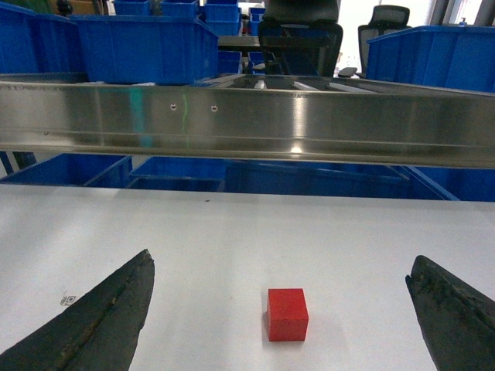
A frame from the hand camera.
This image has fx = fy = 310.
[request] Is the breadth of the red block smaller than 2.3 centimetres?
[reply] no
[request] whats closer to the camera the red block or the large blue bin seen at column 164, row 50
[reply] the red block
